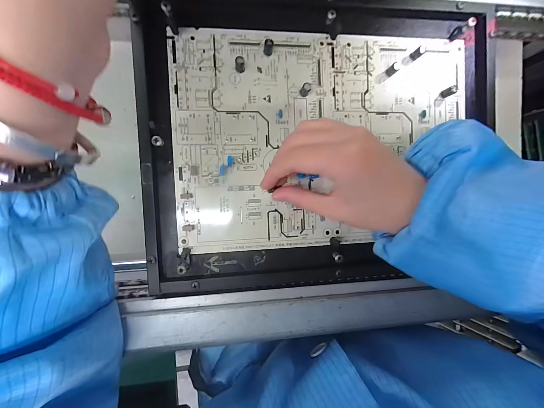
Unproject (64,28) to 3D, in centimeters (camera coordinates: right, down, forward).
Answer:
(-7.6, -6.4, 8.5)

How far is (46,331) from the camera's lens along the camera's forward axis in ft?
0.44

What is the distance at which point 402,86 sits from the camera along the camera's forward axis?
228 millimetres

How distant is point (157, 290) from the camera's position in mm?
196

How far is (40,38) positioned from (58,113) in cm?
2.7

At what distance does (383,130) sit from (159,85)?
20.9 centimetres

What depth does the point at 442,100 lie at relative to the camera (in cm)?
23.4

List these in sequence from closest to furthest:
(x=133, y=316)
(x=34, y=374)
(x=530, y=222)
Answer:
(x=34, y=374), (x=530, y=222), (x=133, y=316)

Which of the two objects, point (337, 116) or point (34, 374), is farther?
point (337, 116)

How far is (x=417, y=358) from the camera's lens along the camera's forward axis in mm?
205

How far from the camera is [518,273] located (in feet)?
0.51

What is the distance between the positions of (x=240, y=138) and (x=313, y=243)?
11.8cm

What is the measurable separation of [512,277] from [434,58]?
209 millimetres

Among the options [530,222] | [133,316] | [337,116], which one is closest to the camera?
[530,222]

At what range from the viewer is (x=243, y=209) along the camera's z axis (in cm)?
21.4

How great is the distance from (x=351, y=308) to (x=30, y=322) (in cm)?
22.4

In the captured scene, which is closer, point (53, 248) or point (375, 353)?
point (53, 248)

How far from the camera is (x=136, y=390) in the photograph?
33.3cm

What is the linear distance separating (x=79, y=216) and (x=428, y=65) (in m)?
0.31

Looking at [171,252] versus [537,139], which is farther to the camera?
[537,139]

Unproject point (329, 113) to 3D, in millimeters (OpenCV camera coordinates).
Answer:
(54, -86, 222)

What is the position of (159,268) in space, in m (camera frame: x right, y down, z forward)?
(-0.095, 0.055, 0.198)

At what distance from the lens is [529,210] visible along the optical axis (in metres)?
0.15
